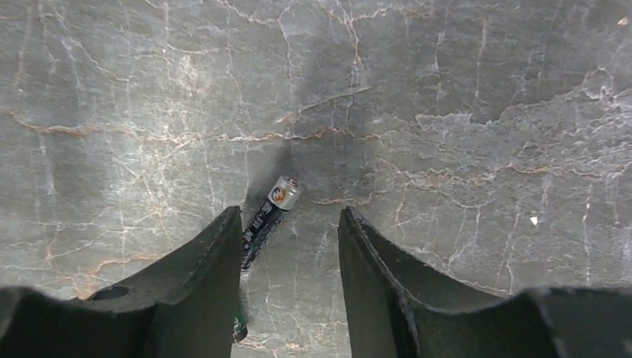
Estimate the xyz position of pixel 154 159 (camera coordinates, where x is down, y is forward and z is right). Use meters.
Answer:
(-0.007, 0.155, -0.062)

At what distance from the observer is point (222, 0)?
0.466 feet

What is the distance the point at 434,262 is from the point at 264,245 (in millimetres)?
67

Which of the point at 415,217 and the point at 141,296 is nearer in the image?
the point at 141,296

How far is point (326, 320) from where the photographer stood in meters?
0.172

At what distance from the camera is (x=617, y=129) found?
156mm

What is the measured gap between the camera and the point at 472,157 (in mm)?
157

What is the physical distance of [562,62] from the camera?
150 mm

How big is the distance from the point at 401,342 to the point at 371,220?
10.1 cm

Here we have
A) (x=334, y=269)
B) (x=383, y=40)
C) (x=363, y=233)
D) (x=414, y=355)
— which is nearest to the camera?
(x=414, y=355)

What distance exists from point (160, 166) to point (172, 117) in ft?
0.064

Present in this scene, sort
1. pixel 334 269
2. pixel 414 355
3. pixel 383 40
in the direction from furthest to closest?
pixel 334 269, pixel 383 40, pixel 414 355

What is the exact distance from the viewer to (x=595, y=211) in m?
0.163

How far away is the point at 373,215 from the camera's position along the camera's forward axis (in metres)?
0.162

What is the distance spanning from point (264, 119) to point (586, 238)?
13.2 centimetres

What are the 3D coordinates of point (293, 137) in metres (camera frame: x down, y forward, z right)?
(-0.015, 0.154, -0.009)

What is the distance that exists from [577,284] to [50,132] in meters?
0.214

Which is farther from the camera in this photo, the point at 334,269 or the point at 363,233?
the point at 334,269

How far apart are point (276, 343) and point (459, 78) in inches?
5.00

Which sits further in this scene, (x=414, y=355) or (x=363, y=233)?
(x=363, y=233)

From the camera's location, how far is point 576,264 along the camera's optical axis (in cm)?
16.8

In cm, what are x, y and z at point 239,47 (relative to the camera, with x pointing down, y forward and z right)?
(-4.7, 14.6, -2.7)

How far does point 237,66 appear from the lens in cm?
14.7
